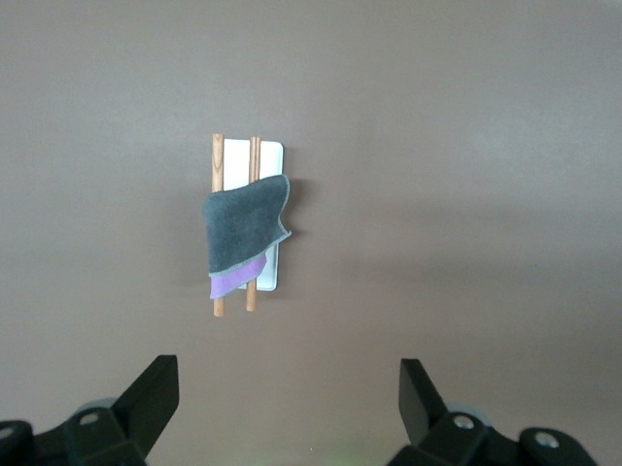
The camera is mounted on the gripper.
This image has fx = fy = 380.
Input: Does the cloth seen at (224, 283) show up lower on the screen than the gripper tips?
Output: no
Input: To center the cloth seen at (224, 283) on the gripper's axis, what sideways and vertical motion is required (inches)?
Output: left by 4.3 and down by 1.2
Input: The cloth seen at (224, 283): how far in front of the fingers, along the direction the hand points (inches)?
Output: 13.2
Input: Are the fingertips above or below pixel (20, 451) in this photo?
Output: above
